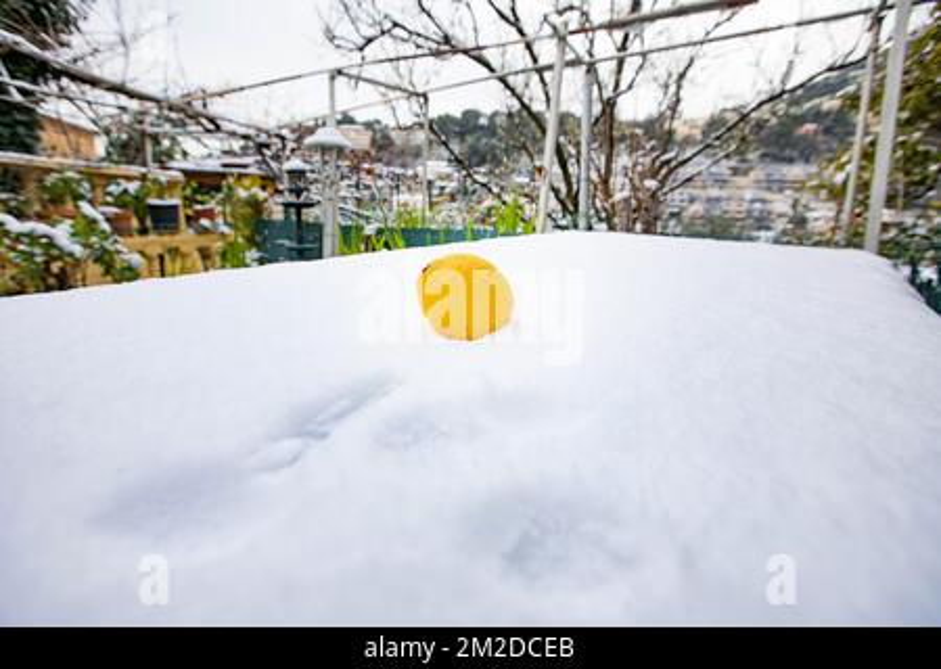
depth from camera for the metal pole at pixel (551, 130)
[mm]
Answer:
Approximately 3719 mm.
